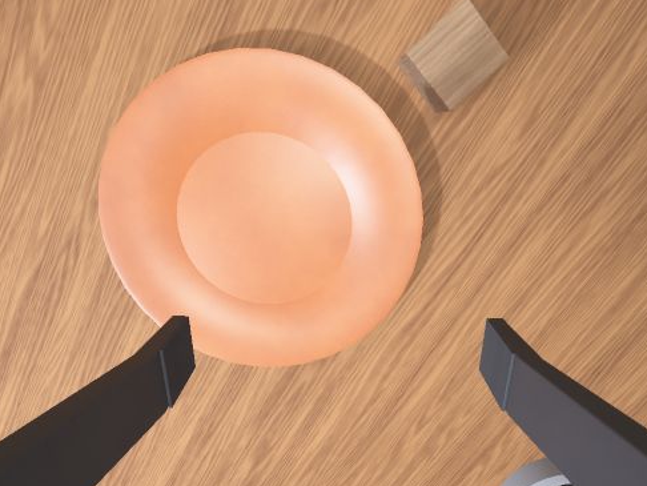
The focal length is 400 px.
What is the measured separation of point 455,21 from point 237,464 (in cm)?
32.5

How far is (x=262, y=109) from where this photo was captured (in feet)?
0.738

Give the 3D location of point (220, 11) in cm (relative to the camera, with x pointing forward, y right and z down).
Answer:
(22.1, -5.4, -12.1)

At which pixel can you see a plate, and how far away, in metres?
(261, 207), 0.245 metres

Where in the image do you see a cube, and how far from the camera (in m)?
[453, 57], 0.191 m

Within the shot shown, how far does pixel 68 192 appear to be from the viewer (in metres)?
0.251

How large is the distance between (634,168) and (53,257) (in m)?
0.363

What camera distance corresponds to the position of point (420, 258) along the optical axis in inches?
10.03

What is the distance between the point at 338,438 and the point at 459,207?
0.193 m

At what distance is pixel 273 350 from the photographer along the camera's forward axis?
0.261 meters

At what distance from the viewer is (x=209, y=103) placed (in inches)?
8.78

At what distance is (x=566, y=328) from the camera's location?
0.265 metres

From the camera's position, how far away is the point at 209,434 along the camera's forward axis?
0.299m

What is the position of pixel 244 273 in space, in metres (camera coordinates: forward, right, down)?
(0.257, -0.050, 0.020)

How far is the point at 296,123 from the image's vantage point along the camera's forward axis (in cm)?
22.7

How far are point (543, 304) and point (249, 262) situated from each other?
0.196 meters
